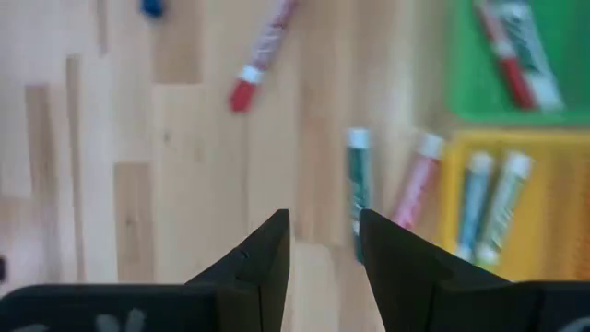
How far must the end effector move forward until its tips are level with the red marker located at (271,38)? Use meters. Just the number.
0.18

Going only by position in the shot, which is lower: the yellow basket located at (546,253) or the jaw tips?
The yellow basket located at (546,253).

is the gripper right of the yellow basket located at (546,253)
No.

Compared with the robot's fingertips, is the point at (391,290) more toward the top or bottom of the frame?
Bottom.

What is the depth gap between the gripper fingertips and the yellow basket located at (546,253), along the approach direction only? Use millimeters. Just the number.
116

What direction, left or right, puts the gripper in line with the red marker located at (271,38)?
left

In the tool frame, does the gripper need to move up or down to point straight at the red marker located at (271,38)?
up

